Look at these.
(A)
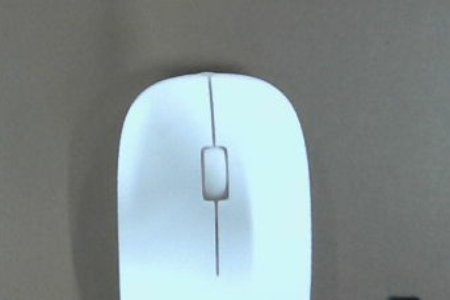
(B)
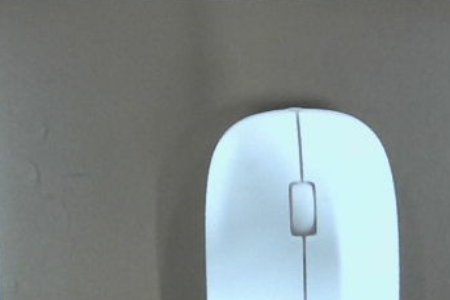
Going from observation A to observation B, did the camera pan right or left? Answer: Left
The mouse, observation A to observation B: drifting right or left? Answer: Right
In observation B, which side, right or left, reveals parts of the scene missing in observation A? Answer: Left
